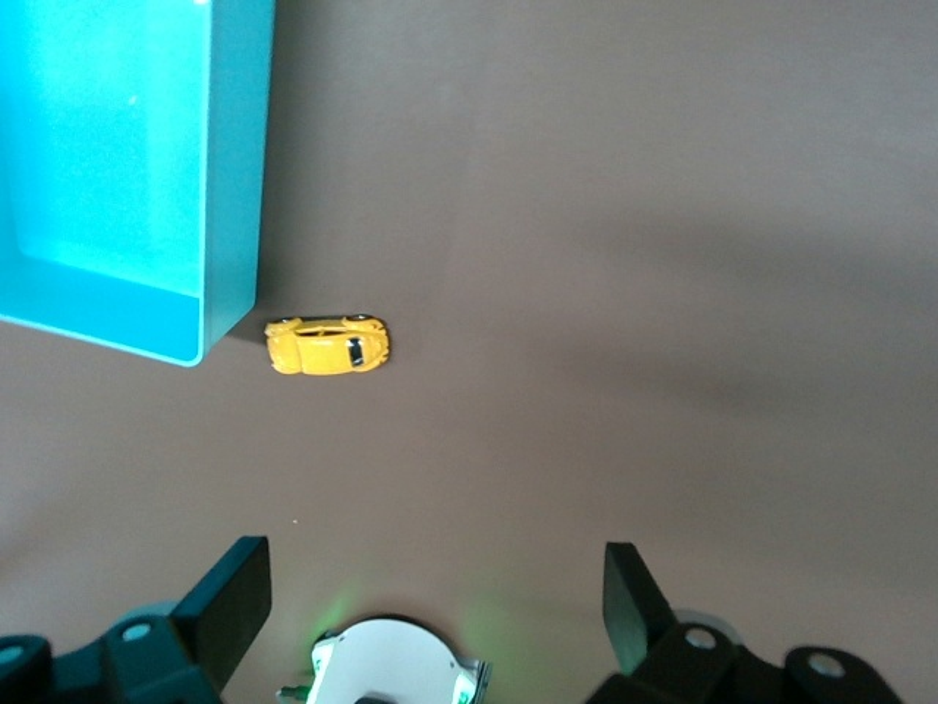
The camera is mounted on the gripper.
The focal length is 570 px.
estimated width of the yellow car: 47 millimetres
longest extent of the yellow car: 101 millimetres
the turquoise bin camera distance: 439 millimetres
